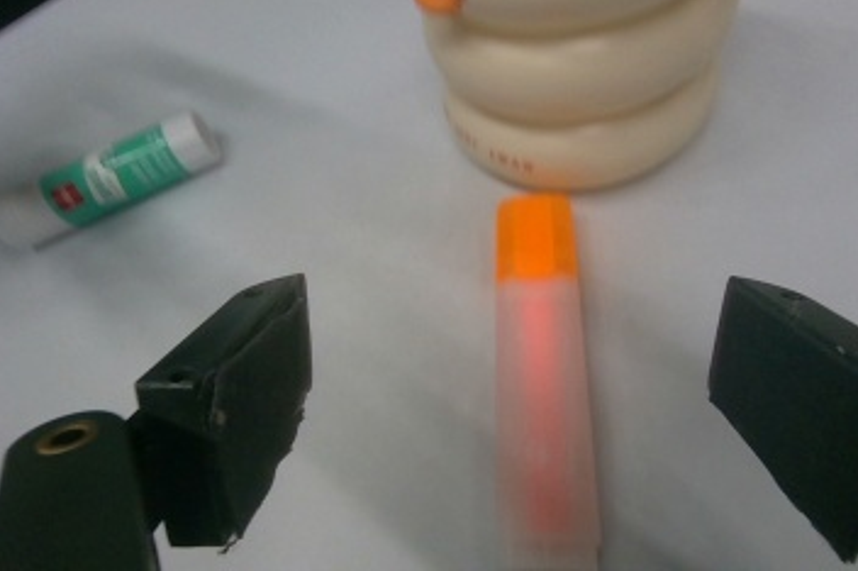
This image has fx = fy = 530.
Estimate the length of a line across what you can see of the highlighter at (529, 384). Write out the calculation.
True size ≈ 2.4 cm
Endpoints: (498, 387), (585, 381)
Size in pixels = sqrt((585 - 498)^2 + (387 - 381)^2) = 87 px
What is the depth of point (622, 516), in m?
0.14
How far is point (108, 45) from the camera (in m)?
0.34
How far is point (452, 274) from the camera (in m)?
0.19
